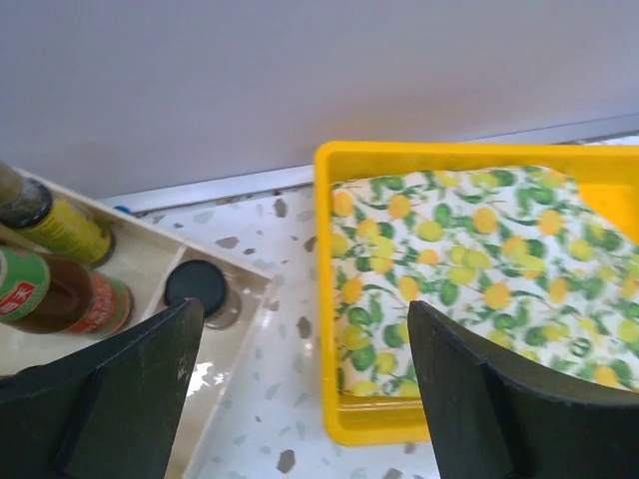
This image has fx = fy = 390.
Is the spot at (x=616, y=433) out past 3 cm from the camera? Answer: yep
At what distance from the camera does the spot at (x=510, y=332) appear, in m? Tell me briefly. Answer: Along the camera's viewing axis, the spot at (x=510, y=332) is 0.340 m out.
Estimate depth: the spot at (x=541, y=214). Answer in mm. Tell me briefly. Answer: In camera coordinates, the spot at (x=541, y=214) has a depth of 334 mm.
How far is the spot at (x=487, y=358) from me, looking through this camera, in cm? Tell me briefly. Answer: The spot at (x=487, y=358) appears at a camera distance of 8.7 cm.
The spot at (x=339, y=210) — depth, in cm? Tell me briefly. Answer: From the viewpoint of this photo, the spot at (x=339, y=210) is 37.0 cm away.
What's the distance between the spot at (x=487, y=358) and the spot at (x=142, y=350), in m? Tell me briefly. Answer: Between the spot at (x=487, y=358) and the spot at (x=142, y=350), the distance is 0.084 m.
